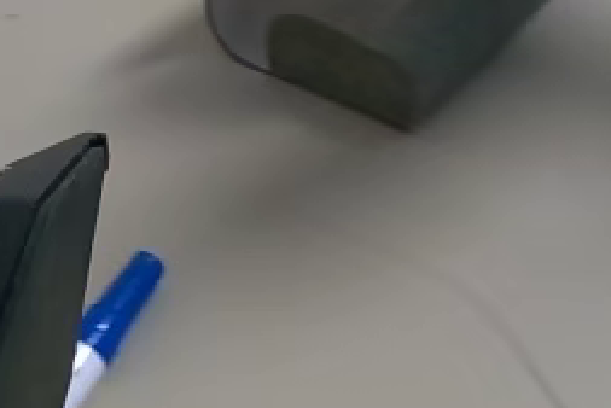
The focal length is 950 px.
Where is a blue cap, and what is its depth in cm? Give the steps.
Location: (109, 317)
Endpoints: (91, 347), (149, 254)
Span in pixels = sqrt((149 - 91)^2 + (347 - 254)^2) = 110 px
Actual span ≈ 2.9 cm
Distance = focal length * actual span / span in pixels = 950 * 2.9 / 110 = 25.0 cm
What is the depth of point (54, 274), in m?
0.102
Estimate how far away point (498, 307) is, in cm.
24.7
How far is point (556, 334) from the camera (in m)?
0.239
